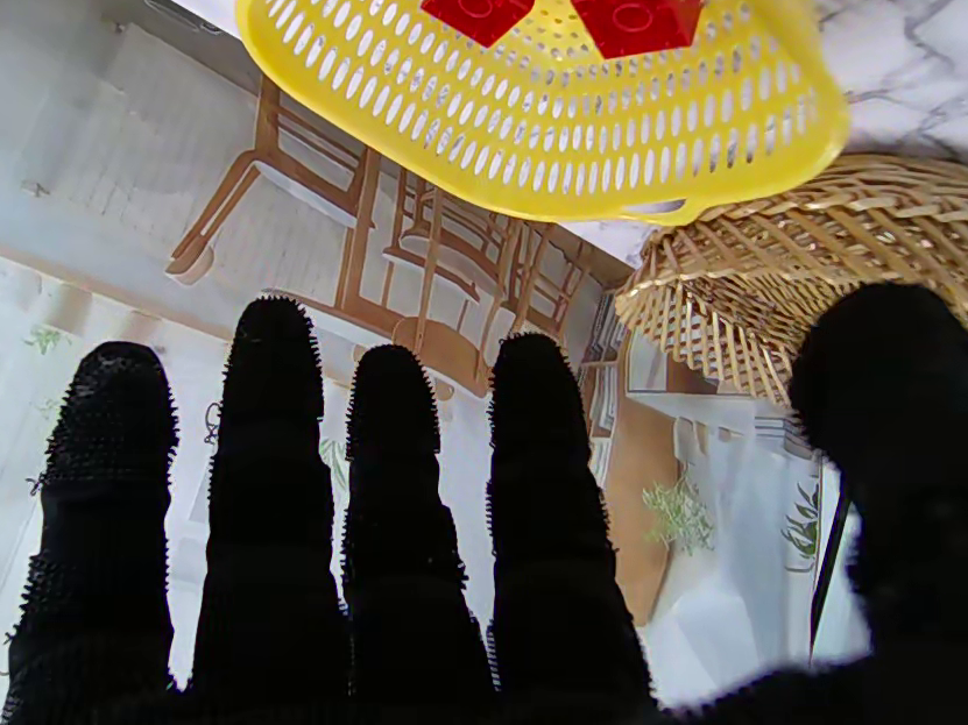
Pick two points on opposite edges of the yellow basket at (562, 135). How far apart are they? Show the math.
Actual size ≈ 17.5 cm
Edge pixels: (252, 55), (820, 55)
Size in pixels = 820 - 252 = 568 px
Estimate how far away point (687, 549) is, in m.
1.080
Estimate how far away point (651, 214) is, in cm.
25.0
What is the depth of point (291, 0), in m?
0.232
